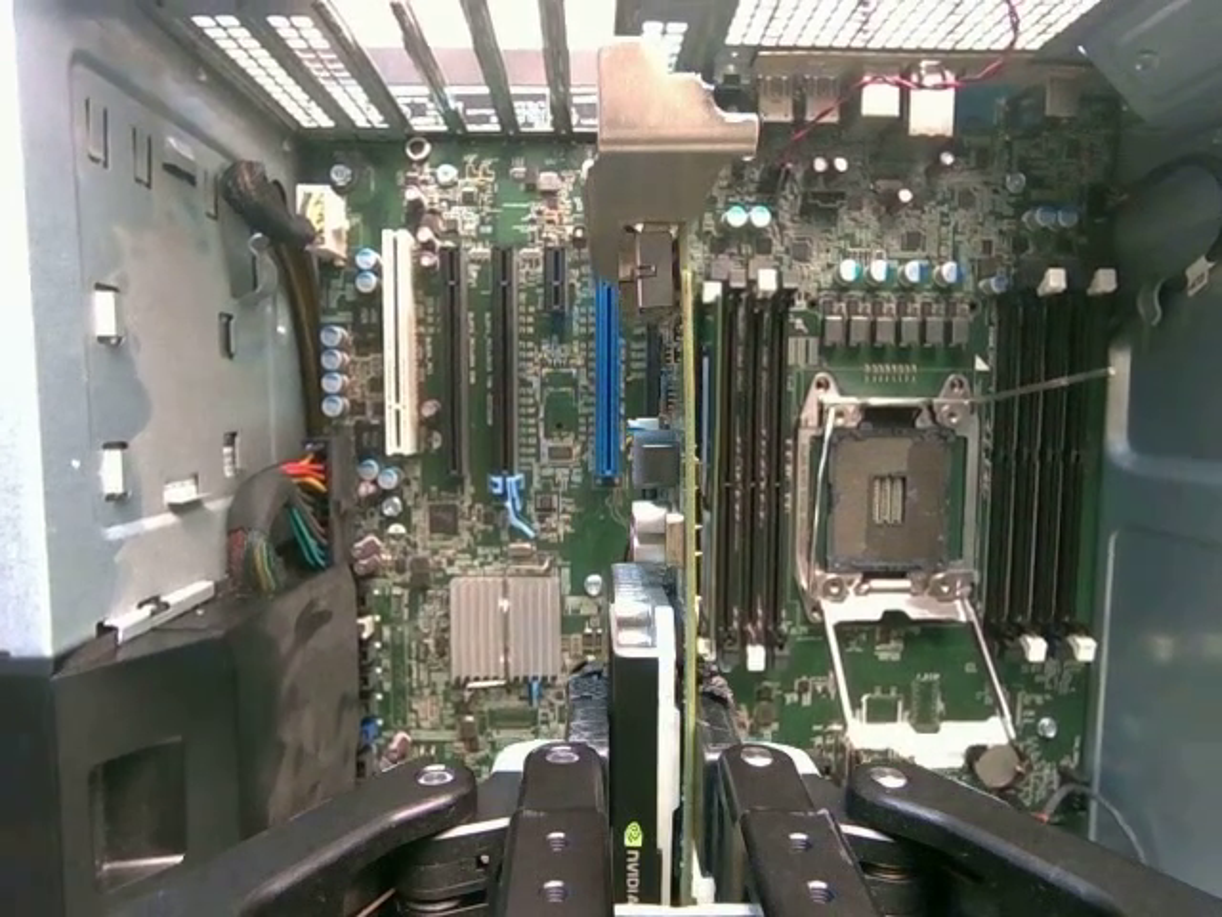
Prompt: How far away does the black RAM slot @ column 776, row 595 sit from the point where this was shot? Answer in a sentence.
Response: The photo places the black RAM slot @ column 776, row 595 at a depth of 31.0 cm.

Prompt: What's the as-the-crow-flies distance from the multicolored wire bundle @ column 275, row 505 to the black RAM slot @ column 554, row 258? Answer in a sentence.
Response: distance from the multicolored wire bundle @ column 275, row 505 to the black RAM slot @ column 554, row 258 is roughly 13.7 cm

